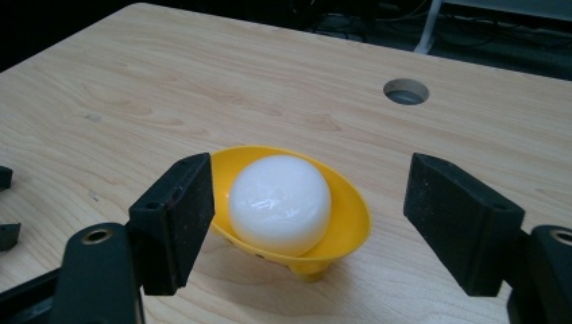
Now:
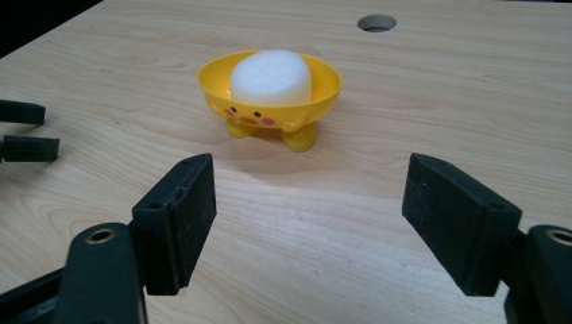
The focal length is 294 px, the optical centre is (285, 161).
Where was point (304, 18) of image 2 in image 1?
[322, 72]
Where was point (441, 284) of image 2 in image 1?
out of view
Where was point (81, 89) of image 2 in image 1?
[61, 141]
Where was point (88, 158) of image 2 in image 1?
[53, 250]
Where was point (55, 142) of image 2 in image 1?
[16, 228]
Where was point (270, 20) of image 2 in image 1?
[284, 71]
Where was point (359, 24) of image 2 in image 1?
[385, 89]
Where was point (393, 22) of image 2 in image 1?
[424, 91]
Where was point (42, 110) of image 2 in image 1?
[9, 173]
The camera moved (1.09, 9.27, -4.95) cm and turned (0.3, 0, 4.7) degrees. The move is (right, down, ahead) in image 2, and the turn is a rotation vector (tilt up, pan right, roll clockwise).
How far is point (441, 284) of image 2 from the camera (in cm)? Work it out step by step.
Same point in image 1: out of view, so can't triangulate
Estimated depth ≈ 17.5 cm
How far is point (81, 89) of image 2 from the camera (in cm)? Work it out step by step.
Same point in image 1: (61, 141)
Lens distortion: small
Without the rotation = (61, 141) rotated by (-0.3, 0, -4.7) degrees = (60, 161)
Disparity in y = 161 - 89 = 72 px
Pixels from centre = 161 - 161 = 0 px
Depth = (focal length × move down - pixels from centre × move ahead) / disparity = (294 × 9.27 - 0 × (-4.95)) / 72 = (2725.38 - 0) / 72 = 2725.38 / 72 = 37.9 cm
